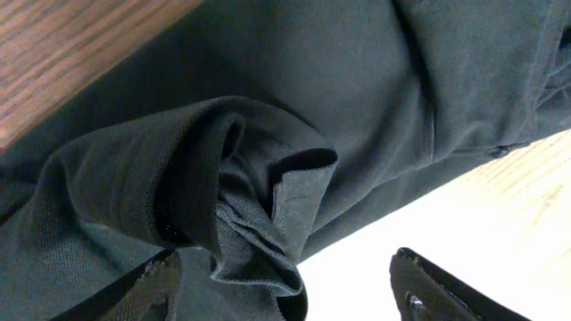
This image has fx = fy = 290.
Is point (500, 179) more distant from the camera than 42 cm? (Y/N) N
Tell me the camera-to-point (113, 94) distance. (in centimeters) approx. 14.5 cm
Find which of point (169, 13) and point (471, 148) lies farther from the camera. point (471, 148)
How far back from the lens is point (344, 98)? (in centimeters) approx. 15.0 cm
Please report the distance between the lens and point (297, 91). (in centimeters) approx. 14.7 cm
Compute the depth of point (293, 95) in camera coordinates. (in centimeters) approx. 14.7 cm
